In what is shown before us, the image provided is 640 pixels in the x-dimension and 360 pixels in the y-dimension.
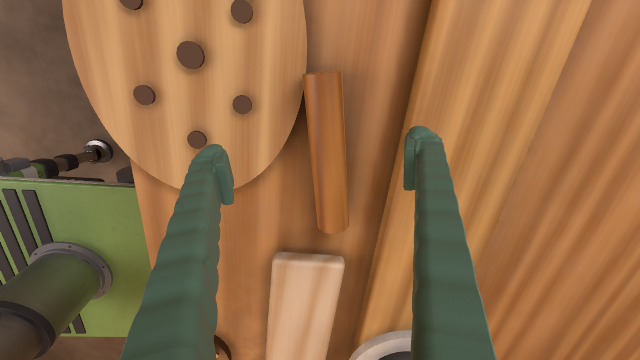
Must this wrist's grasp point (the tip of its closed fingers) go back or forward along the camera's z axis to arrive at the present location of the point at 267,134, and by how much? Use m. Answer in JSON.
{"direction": "forward", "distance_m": 0.113}

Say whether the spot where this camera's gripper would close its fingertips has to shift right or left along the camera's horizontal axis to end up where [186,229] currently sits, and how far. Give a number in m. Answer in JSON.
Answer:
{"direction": "left", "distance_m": 0.056}

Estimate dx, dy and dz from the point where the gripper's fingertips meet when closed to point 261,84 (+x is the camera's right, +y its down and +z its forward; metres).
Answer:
(-0.065, -0.092, 0.088)

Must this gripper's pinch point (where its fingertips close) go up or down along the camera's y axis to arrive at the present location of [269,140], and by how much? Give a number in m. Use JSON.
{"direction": "up", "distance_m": 0.031}

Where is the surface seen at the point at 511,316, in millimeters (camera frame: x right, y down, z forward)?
(359, 256, 522)

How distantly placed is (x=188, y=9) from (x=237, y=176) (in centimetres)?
19.0

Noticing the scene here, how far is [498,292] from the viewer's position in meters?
0.494

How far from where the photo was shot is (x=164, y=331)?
0.075 metres

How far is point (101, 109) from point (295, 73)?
0.229 metres

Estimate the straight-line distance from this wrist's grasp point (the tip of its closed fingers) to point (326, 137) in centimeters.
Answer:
9.0

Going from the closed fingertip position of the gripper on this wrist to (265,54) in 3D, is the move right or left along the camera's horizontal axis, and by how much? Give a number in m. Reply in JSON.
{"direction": "left", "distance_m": 0.058}

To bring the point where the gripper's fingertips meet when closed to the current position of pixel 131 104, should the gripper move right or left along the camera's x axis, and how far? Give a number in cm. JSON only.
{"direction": "left", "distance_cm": 21.5}

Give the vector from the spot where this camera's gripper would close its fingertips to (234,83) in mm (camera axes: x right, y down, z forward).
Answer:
(-95, -92, 86)

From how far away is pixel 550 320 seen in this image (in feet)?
1.748

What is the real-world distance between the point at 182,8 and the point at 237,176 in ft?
0.631

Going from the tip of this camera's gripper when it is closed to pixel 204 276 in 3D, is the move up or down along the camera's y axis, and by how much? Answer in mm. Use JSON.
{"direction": "down", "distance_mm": 53}

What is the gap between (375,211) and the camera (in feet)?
1.350

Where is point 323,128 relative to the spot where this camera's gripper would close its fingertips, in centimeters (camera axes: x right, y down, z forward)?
(0.7, -4.0, 8.0)

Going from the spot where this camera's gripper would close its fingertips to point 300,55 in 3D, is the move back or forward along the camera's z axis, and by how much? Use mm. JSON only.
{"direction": "forward", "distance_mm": 78}

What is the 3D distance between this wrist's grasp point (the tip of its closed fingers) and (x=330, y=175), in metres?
0.105
